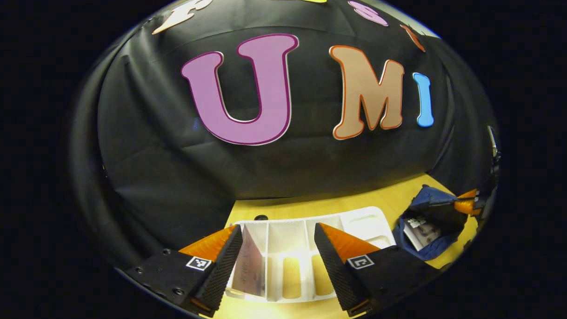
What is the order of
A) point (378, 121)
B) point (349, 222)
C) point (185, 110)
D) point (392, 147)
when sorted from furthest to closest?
point (392, 147) > point (378, 121) > point (185, 110) > point (349, 222)

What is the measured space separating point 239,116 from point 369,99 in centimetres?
36.6

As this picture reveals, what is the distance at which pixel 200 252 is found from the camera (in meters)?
0.08

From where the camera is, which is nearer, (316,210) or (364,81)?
(364,81)

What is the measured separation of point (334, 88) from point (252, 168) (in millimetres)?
355

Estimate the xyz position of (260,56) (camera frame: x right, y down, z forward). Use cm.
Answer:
(-4.3, -23.3, 22.5)

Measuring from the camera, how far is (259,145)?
15.85 inches

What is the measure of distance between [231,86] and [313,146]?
0.29 m

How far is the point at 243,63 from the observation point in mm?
269

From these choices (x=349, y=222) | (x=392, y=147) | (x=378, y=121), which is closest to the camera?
(x=349, y=222)

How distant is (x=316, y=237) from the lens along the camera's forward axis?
13.7cm

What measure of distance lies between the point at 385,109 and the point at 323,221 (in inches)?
16.82

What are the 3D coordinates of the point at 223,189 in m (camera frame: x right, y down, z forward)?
(-0.224, 0.126, 0.518)

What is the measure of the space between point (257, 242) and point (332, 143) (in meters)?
0.37

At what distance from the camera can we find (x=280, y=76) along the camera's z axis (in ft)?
0.83

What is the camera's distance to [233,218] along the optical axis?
52.1 centimetres

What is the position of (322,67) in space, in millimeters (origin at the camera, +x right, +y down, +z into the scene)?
(99, -258, 294)

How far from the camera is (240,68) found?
0.28 metres

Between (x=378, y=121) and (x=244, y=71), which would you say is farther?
(x=378, y=121)

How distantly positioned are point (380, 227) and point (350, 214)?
0.09 metres

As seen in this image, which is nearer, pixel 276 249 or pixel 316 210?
pixel 276 249

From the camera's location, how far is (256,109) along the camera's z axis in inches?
13.42

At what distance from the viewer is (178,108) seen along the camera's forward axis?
0.32 m
